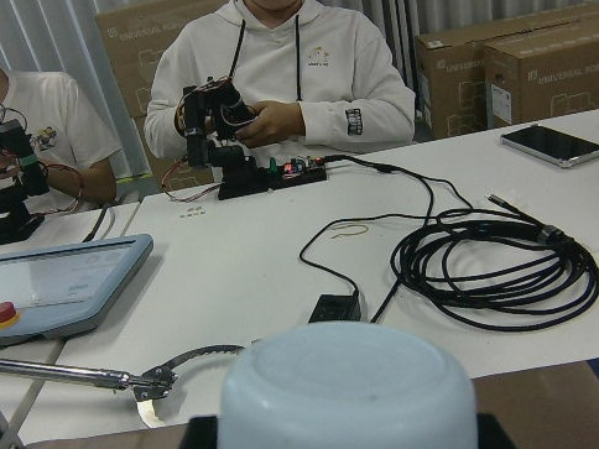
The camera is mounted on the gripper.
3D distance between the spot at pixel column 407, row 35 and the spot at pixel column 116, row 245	261.5cm.
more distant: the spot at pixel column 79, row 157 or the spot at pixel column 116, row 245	The spot at pixel column 79, row 157.
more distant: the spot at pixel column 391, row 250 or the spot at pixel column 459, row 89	The spot at pixel column 459, row 89.
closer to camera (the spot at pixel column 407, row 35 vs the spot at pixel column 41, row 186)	The spot at pixel column 41, row 186.
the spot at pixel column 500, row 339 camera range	57.3cm.
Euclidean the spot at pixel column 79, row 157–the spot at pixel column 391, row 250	89.7cm.
